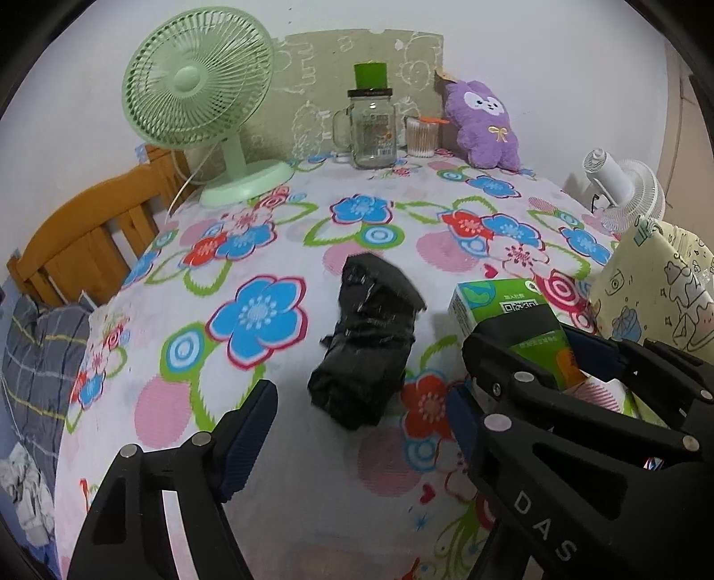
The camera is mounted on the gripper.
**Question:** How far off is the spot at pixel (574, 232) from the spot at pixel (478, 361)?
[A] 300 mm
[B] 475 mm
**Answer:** [A] 300 mm

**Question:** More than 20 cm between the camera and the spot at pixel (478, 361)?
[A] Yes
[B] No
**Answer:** [B] No

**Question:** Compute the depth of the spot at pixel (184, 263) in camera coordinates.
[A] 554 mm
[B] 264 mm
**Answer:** [B] 264 mm

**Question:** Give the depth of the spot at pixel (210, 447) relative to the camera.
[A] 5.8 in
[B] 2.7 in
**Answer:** [B] 2.7 in

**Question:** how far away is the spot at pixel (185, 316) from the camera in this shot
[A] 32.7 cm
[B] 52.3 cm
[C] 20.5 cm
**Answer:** [C] 20.5 cm

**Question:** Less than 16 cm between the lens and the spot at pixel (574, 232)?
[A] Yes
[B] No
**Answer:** [B] No

